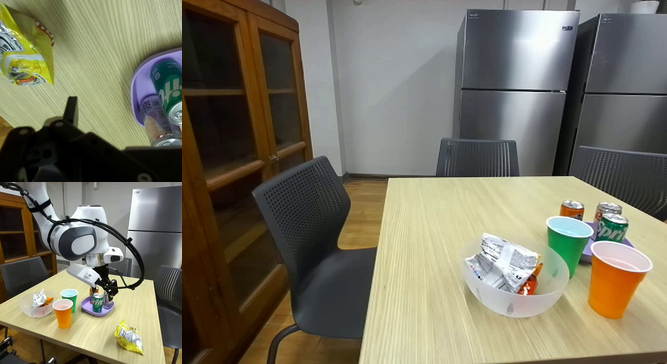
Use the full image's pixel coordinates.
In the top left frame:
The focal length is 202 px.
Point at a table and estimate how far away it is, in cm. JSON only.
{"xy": [92, 39], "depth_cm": 32.7}
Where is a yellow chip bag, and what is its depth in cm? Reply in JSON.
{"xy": [24, 49], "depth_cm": 24.6}
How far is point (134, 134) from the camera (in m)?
0.476
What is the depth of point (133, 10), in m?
0.302
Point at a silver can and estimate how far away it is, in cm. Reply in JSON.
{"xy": [160, 118], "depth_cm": 35.5}
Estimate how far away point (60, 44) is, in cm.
33.1
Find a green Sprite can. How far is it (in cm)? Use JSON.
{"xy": [169, 85], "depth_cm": 30.6}
